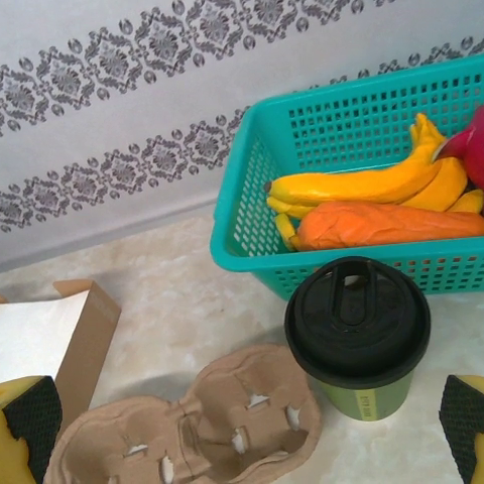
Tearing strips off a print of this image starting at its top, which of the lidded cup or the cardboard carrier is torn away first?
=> The lidded cup.
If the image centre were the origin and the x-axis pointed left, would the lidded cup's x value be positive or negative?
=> Negative.
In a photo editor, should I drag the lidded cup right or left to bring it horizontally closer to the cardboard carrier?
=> Left.
